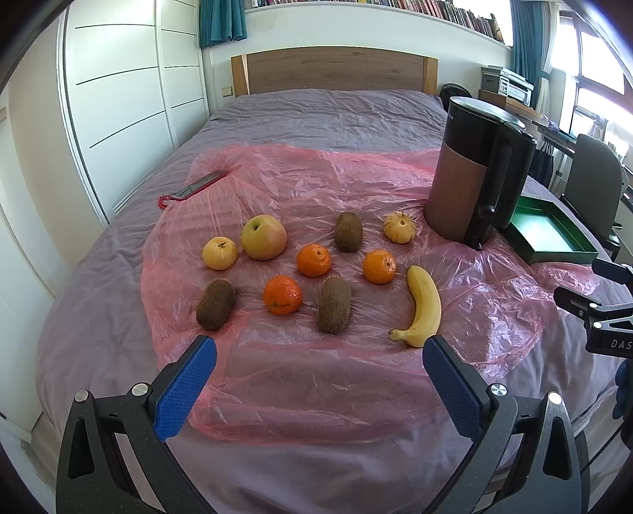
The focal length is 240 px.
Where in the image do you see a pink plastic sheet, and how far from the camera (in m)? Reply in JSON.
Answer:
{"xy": [317, 190], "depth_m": 0.444}

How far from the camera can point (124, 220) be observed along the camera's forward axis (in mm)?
454

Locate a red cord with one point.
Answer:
(163,201)

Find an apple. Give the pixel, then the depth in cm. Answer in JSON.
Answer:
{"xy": [264, 237], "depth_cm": 33.3}

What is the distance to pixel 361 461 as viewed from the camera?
0.158 m

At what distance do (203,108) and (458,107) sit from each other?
76.11 inches

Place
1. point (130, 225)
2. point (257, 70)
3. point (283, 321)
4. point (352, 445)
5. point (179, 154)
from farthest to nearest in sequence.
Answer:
1. point (257, 70)
2. point (179, 154)
3. point (130, 225)
4. point (283, 321)
5. point (352, 445)

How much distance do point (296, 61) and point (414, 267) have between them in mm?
1804

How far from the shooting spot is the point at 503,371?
194 millimetres

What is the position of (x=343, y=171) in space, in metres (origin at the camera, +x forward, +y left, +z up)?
(0.496, -0.058, 0.208)

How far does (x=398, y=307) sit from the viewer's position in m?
0.289

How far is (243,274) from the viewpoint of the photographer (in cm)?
33.0

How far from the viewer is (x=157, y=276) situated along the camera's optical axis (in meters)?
0.317

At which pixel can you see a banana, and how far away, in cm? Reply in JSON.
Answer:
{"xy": [423, 307], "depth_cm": 26.4}

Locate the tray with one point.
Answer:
[550,233]

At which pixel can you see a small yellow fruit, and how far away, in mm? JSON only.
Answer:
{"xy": [220, 253], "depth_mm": 331}

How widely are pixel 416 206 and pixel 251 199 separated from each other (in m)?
0.320

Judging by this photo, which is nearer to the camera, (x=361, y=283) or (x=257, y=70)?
(x=361, y=283)

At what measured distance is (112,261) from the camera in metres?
0.356

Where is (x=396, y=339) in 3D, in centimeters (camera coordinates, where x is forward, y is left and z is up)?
(23.7, -8.2, -7.6)

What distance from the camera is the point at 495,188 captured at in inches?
10.78

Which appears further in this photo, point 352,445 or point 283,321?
point 283,321

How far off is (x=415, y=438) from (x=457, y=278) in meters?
0.214
